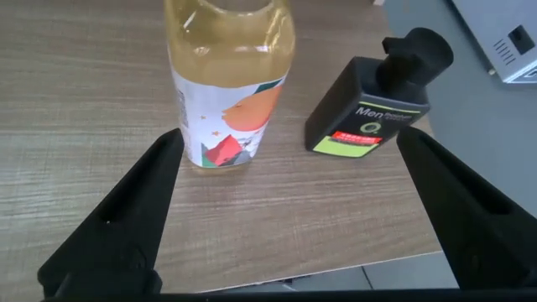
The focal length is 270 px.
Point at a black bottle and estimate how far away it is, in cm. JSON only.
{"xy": [368, 105], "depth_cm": 19.7}
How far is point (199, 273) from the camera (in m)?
0.212
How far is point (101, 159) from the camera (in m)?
0.226
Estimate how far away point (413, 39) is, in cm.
16.6
